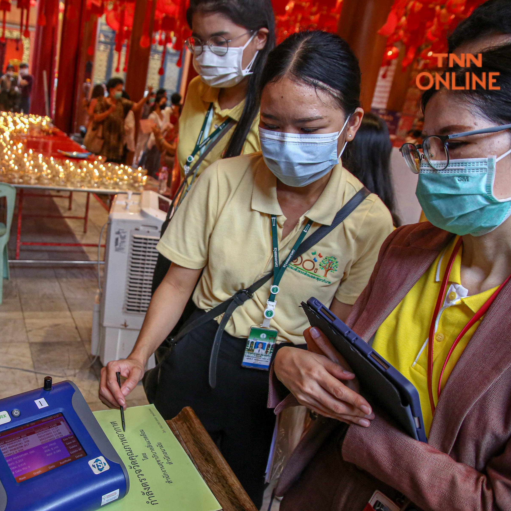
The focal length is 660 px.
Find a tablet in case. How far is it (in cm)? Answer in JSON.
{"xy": [371, 370], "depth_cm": 75.2}
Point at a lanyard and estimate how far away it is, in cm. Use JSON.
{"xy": [467, 325], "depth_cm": 81.6}
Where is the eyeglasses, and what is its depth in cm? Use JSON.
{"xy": [440, 147], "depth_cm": 82.4}
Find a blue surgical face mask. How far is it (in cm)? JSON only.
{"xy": [466, 194], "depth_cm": 80.3}
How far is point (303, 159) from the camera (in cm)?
102.2
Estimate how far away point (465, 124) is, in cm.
78.6
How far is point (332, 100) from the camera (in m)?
1.007
